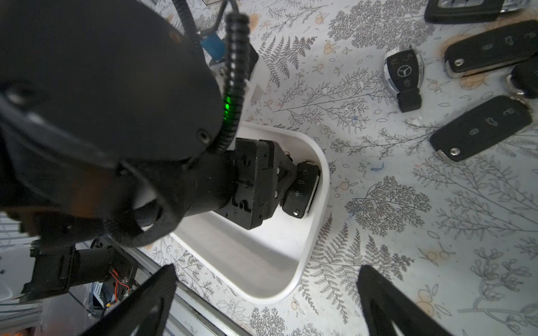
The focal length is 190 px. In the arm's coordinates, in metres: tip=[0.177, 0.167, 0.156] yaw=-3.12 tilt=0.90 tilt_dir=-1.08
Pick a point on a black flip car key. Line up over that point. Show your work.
Black flip car key: at (445, 12)
Spot straight below the gripper: (329, 253)
Error right in the picture ≈ 0.146 m
Error up in the picture ≈ 0.232 m
Picture right, in the arm's axes = (cos(yaw), sin(yaw)) = (cos(-3.12), sin(-3.12)) = (-1.000, -0.022)
Picture up, in the arm's axes = (-sin(yaw), cos(yaw)) = (0.022, -1.000)
Move = error right * picture right + error up * picture up = 0.146 * (-1.000, -0.022) + 0.232 * (0.022, -1.000) = (-0.141, -0.235) m
Goal = tip + move = (0.177, 0.167) + (-0.141, -0.235) = (0.036, -0.068) m
Length of the move = sqrt((-0.141)^2 + (-0.235)^2) = 0.274 m
Already lined up (within 0.02 m)? 0.274 >= 0.02, so no
